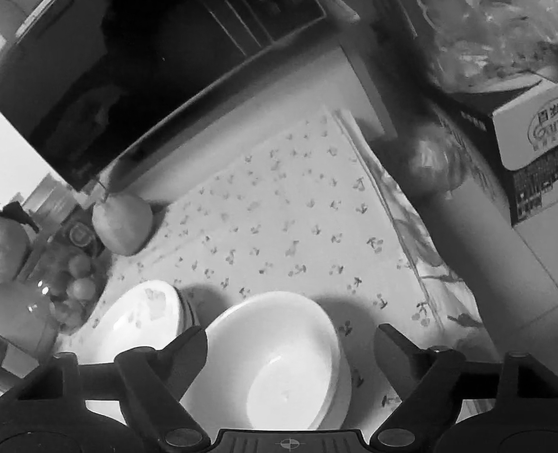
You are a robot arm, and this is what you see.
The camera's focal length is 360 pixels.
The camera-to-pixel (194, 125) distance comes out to 50 cm.
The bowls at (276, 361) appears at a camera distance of 23 cm.
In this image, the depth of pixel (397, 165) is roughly 63 cm.
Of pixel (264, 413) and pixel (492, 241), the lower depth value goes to pixel (264, 413).
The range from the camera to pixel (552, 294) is 42 cm.
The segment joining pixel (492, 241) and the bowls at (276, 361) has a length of 48 cm.
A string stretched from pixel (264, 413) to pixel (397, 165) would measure 53 cm.
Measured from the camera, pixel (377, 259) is 26 cm away.
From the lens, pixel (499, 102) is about 40 cm away.
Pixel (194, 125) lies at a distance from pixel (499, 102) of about 43 cm.
